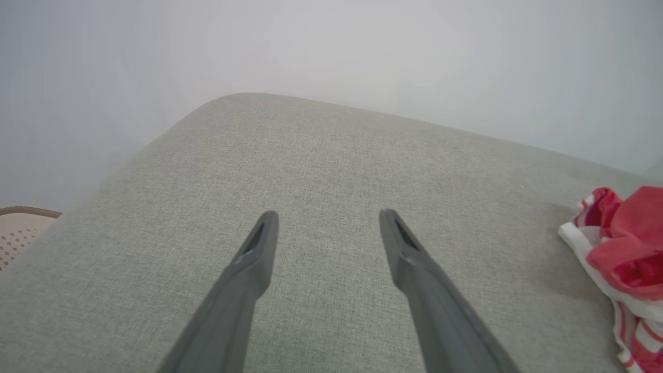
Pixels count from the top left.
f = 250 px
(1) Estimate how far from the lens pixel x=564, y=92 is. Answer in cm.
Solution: Somewhere near 48.6 centimeters.
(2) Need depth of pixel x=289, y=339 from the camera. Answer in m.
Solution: Estimated at 0.153 meters.
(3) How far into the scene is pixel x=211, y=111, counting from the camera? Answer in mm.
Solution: It's about 354 millimeters away.
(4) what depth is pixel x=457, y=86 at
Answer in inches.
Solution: Depth: 19.6 inches.
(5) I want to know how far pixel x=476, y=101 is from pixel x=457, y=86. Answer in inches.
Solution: approx 2.3 inches
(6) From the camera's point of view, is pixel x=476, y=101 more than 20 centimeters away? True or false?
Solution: True.
